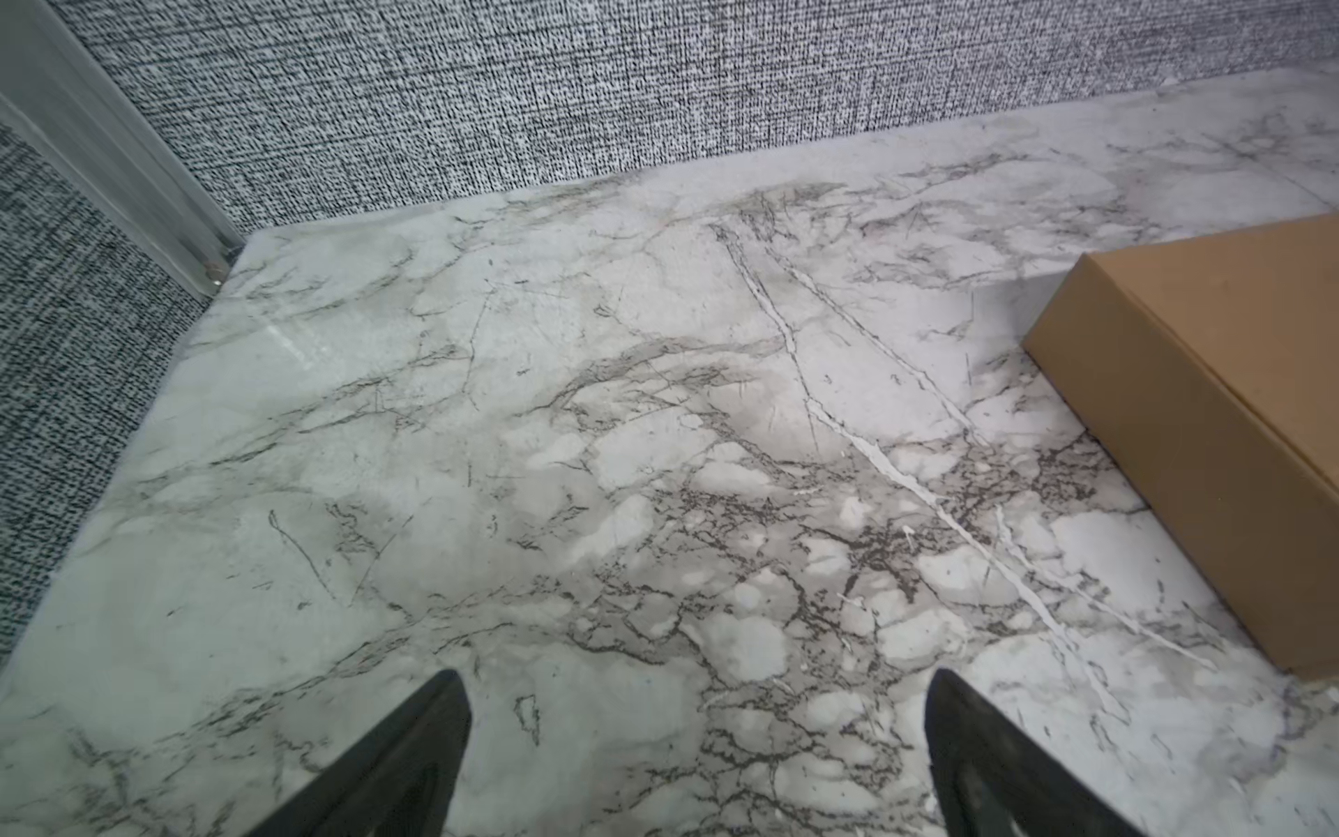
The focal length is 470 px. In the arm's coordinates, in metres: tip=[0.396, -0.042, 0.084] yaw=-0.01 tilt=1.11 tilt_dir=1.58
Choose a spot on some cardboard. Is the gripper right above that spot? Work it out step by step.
Cardboard: at (1183, 338)
Where the gripper would land: (694, 734)
Error right in the picture ≈ 0.184 m
Error up in the picture ≈ 0.111 m
Picture right, in the arm's axes = (cos(yaw), sin(yaw)) = (cos(-0.01), sin(-0.01)) = (1.000, -0.010)
Picture up, in the arm's axes = (-sin(yaw), cos(yaw)) = (0.010, 1.000)
Move = error right × picture right + error up × picture up = 0.184 × (1.000, -0.010) + 0.111 × (0.010, 1.000) = (0.185, 0.109) m
Target = tip + move = (0.396, -0.042) + (0.185, 0.109) = (0.581, 0.067) m
Distance to move = √(0.185² + 0.109²) = 0.215 m
Lined up (within 0.02 m)? 0.215 ≥ 0.02, so no
